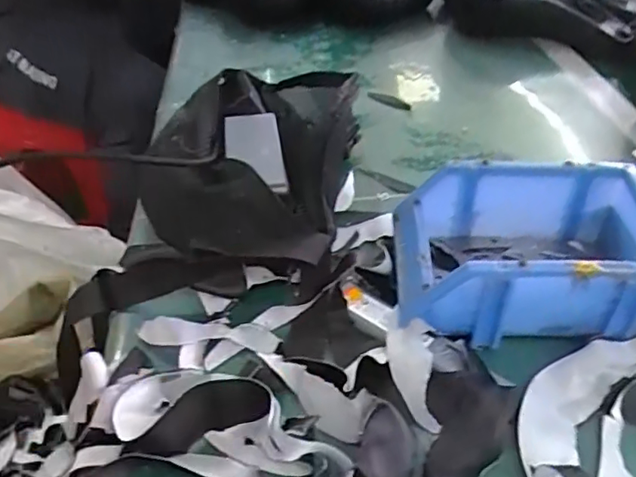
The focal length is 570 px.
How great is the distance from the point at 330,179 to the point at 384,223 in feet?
0.273

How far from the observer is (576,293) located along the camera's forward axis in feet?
1.183

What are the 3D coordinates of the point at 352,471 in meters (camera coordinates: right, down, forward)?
(0.019, 0.129, 0.315)

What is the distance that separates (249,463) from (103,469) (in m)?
0.080

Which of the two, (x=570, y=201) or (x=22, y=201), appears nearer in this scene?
(x=570, y=201)

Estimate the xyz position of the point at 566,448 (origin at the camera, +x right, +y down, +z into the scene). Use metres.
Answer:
(0.148, 0.125, 0.329)

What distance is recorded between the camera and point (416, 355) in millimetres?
367

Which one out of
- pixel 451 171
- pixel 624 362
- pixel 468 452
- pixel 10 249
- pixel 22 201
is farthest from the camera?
pixel 22 201

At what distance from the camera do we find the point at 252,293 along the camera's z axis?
1.424ft

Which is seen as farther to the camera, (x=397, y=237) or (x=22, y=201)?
(x=22, y=201)

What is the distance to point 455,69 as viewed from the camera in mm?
981

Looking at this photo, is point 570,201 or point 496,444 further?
point 570,201

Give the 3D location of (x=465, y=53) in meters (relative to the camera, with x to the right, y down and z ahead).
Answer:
(0.253, -0.317, 0.961)

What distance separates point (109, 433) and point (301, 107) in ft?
1.450

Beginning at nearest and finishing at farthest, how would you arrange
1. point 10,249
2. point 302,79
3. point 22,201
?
point 302,79 → point 10,249 → point 22,201

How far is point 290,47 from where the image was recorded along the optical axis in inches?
29.60

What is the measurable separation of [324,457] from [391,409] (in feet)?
0.153

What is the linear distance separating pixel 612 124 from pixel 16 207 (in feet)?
3.667

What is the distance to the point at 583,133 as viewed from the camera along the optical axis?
0.700 meters

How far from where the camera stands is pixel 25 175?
130.9cm

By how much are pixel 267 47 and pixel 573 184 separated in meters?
0.483

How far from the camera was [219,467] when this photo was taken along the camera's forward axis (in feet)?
1.079

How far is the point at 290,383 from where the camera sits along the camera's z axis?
36.2 cm
